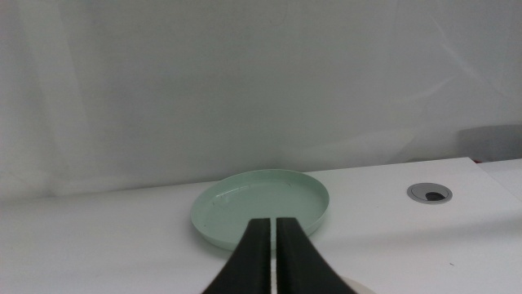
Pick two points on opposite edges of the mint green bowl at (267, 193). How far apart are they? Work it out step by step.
True size ≈ 18.0 cm
Edge pixels: (191, 211), (326, 208)
Size in the image = √((326 - 191)² + (211 - 208)²) = 135 px
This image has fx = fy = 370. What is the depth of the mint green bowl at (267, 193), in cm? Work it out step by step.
Depth = focal length × true size / size in the image = 370 × 18.0 / 135 = 49.3 cm
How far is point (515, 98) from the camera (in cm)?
62.2
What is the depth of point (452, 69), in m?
0.591
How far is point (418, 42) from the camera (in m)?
0.568
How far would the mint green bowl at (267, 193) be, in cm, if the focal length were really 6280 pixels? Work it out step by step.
Depth = focal length × true size / size in the image = 6280 × 18.0 / 135 = 837.3 cm
